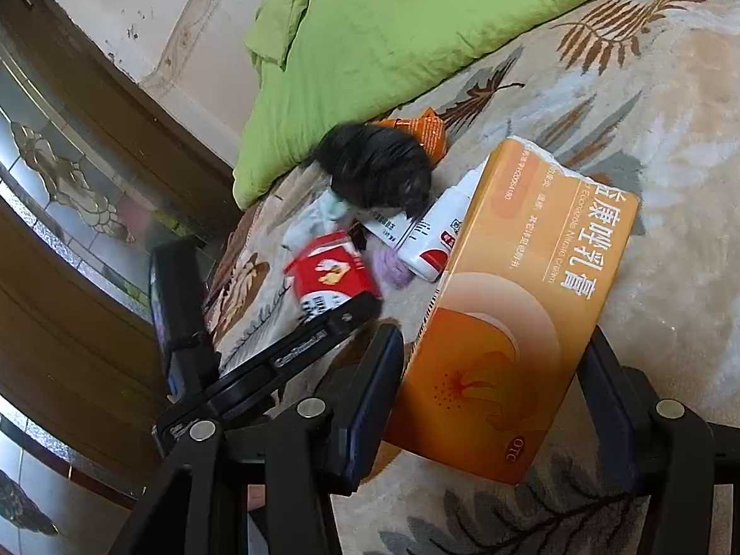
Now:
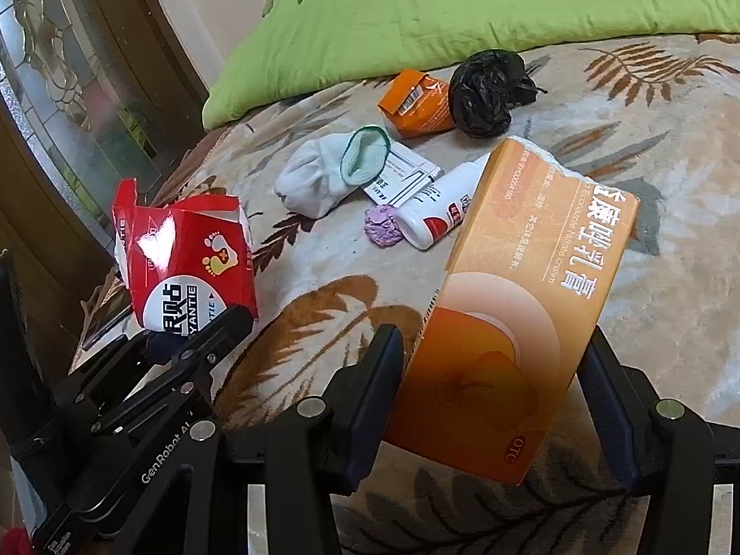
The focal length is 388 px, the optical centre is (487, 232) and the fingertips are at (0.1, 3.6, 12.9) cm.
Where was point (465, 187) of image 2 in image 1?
[453, 213]
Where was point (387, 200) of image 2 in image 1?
[396, 240]
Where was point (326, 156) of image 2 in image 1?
[324, 205]
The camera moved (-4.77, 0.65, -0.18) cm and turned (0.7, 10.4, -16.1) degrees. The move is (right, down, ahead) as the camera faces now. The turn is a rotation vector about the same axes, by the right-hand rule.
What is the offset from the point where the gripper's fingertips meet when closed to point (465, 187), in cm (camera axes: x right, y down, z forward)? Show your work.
Same point in image 1: (453, 213)
Lens distortion: small
Without the rotation = (453, 213) rotated by (-0.7, -10.4, 16.1) degrees = (387, 198)
Disparity in x = 387 - 465 = -78 px
Pixels from centre = 387 - 487 = -100 px
Depth = (focal length * move right - pixels from centre * move ahead) / disparity = (388 * (-4.77) - (-100) * (-0.18)) / (-78) = (-1850.76 - 18) / (-78) = -1868.76 / (-78) = 24.0 cm
Right of the camera = (x - centre x) * depth / focal length = (465 - 487) * 24.0 / 388 = -1.4 cm
Down from the camera = (y - centre y) * depth / focal length = (187 - 232) * 24.0 / 388 = -2.8 cm
From the fingertips = (right, down, depth) - fingertips = (-1.4, -2.8, 24.0) - (0.1, 3.6, 12.9) = (-1.5, -6.4, 11.1) cm
Would closing now pinch that exact spot? no
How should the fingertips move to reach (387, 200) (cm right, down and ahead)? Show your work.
Same point in image 1: (396, 240)
Lens distortion: small
Without the rotation = (396, 240) rotated by (-0.7, -10.4, 16.1) degrees = (319, 208)
Disparity in x = 319 - 387 = -68 px
Pixels from centre = 319 - 487 = -168 px
Depth = (focal length * move right - pixels from centre * move ahead) / disparity = (388 * (-4.77) - (-168) * (-0.18)) / (-68) = (-1850.76 - 30.24) / (-68) = -1881 / (-68) = 27.7 cm
Right of the camera ~ -7.3 cm
Down from the camera ~ -2.3 cm
From the fingertips = (right, down, depth) - fingertips = (-7.3, -2.3, 27.7) - (0.1, 3.6, 12.9) = (-7.4, -5.9, 14.8) cm
Would closing now pinch that exact spot? no
